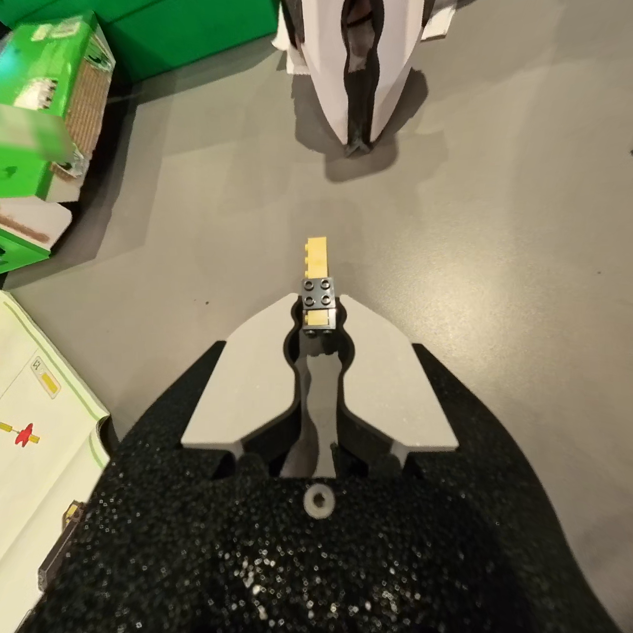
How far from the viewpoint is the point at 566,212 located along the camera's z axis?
0.132 m

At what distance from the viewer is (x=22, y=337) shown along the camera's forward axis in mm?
221

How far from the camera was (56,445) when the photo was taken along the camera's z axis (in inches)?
6.86

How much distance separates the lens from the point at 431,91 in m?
0.182

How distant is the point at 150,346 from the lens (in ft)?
0.598

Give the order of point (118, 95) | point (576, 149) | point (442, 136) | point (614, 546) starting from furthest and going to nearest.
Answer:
point (118, 95) → point (442, 136) → point (576, 149) → point (614, 546)

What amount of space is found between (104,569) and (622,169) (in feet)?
0.764

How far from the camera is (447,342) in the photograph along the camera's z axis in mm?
129

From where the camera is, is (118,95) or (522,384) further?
(118,95)

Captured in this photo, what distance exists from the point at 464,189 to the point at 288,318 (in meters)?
0.129

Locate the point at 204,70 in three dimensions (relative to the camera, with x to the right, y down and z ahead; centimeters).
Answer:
(-11.8, -26.0, 28.0)

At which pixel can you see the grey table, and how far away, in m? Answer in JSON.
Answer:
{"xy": [479, 274], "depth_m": 0.135}

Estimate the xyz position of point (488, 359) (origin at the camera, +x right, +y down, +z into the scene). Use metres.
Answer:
(0.079, 0.020, 0.122)

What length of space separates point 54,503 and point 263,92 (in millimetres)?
330

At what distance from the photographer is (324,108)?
6.58 inches

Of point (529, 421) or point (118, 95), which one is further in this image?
point (118, 95)

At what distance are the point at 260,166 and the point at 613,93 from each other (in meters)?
0.214

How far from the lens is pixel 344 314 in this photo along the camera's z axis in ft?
0.370
